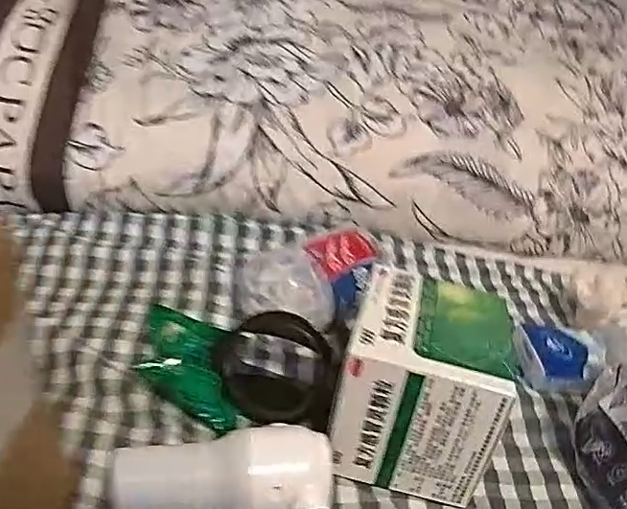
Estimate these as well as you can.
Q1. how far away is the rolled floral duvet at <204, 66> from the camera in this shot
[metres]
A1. About 0.494 metres.

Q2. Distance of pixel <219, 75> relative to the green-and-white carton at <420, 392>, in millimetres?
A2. About 348 millimetres.

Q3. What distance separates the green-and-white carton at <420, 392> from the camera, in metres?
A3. About 0.246 metres.

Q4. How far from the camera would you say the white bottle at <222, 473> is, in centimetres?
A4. About 23.6 centimetres.

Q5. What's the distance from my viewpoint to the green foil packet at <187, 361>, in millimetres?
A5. About 309 millimetres.

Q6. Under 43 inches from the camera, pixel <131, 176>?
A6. Yes.

